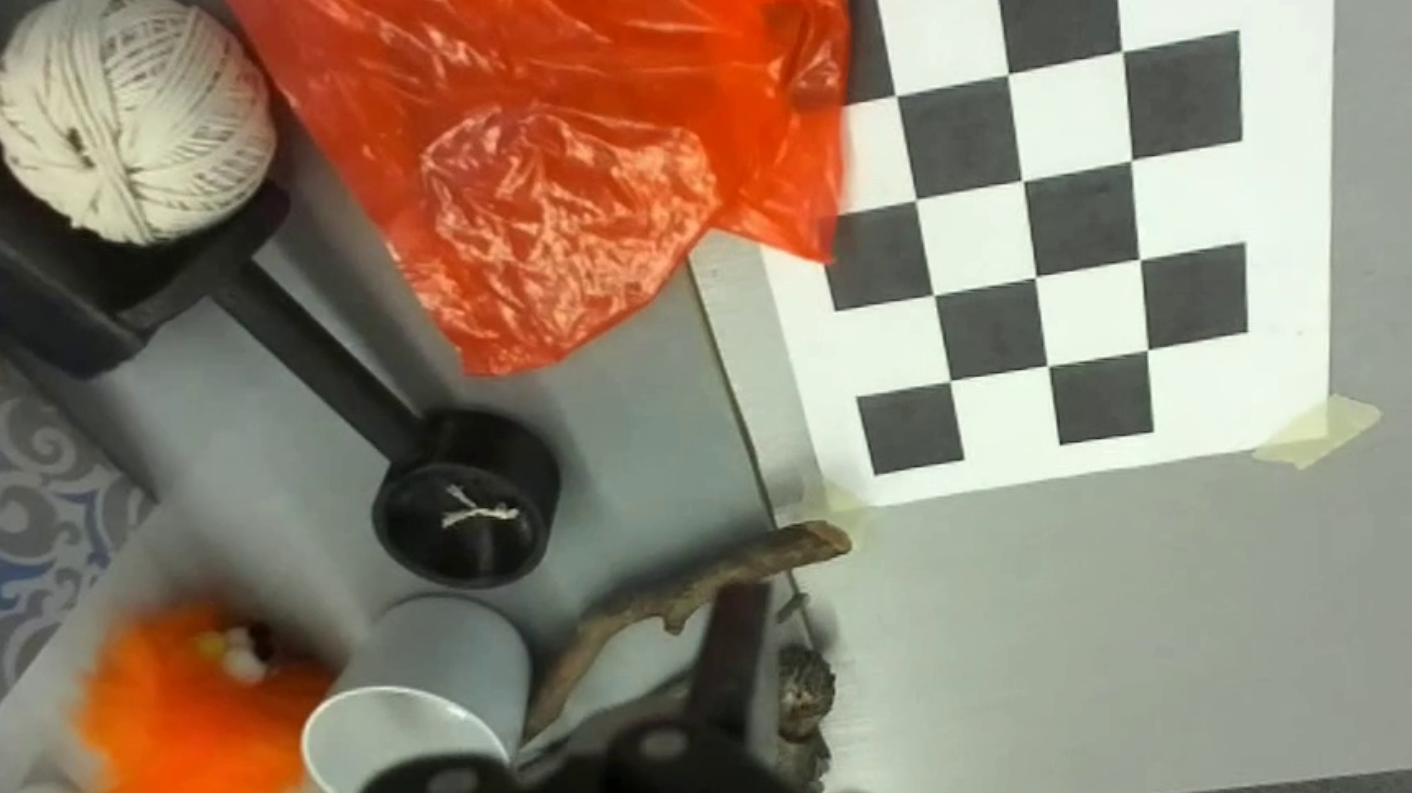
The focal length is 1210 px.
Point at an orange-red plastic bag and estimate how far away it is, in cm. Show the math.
Pixel: (562, 68)
Endpoints: (343, 177), (849, 37)
Size in the image = √((849 − 343)² + (177 − 37)²) = 525 px
True size ≈ 18.0 cm
Distance = focal length × true size / size in the image = 1210 × 18.0 / 525 = 41.5 cm
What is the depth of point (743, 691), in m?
0.128
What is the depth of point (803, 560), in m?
0.509
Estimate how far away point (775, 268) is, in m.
0.469
